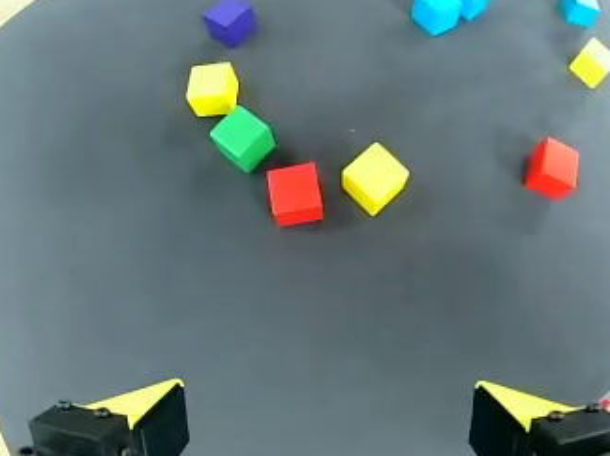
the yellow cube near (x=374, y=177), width Close to 3.6 centimetres.
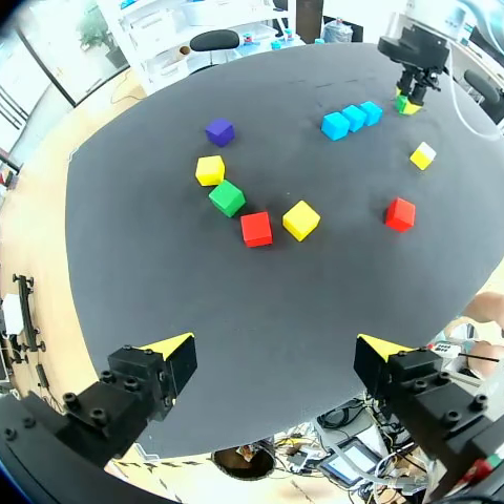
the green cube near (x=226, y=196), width Close to 3.9 centimetres.
